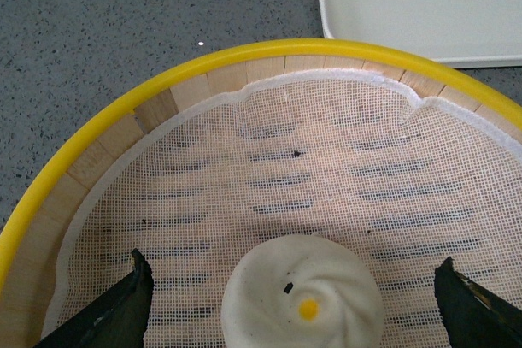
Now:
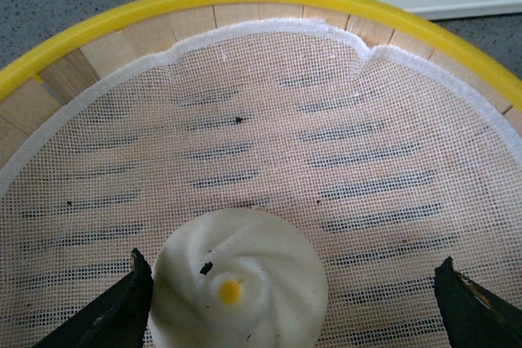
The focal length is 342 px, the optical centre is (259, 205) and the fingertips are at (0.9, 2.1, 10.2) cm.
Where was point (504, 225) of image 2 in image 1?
out of view
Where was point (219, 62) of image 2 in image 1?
[282, 102]
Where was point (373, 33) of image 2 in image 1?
[425, 86]
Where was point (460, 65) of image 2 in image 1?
[504, 119]
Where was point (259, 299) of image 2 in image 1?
[333, 317]
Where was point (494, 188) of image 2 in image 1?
out of view
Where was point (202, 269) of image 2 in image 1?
[284, 289]
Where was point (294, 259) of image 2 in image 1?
[359, 283]
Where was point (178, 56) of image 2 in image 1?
[246, 95]
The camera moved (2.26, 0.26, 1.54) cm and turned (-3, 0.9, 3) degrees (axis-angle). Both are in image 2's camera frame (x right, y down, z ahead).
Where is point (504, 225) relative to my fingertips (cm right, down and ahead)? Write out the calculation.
In image 1: out of view, so can't triangulate
Estimated depth ≈ 12.3 cm
Right of the camera = (x - centre x) · depth / focal length = (504 - 259) · 12.3 / 342 = 8.8 cm
Down from the camera = (y - centre y) · depth / focal length = (225 - 205) · 12.3 / 342 = 0.7 cm
From the fingertips = (right, down, depth) - fingertips = (8.8, 0.7, 12.3) - (0.9, 2.1, 10.2) = (7.9, -1.4, 2.1) cm
Between the fingers? no
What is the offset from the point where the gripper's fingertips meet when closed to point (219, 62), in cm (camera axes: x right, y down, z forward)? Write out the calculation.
In image 1: (282, 102)
Lens distortion: small
Without the rotation = (282, 102) rotated by (3, -0.9, -3) degrees = (271, 81)
Parallax in x = 271 - 219 = 52 px
Pixels from centre = 271 - 259 = 12 px
Depth = (focal length · move right - pixels from centre · move ahead) / parallax = (342 · 2.26 - 12 · 1.54) / 52 = (772.92 - 18.48) / 52 = 754.44 / 52 = 14.5 cm
Right of the camera = (x - centre x) · depth / focal length = (219 - 259) · 14.5 / 342 = -1.7 cm
Down from the camera = (y - centre y) · depth / focal length = (62 - 205) · 14.5 / 342 = -6.1 cm
From the fingertips = (right, down, depth) - fingertips = (-1.7, -6.1, 14.5) - (0.9, 2.1, 10.2) = (-2.6, -8.2, 4.3) cm
Between the fingers? no
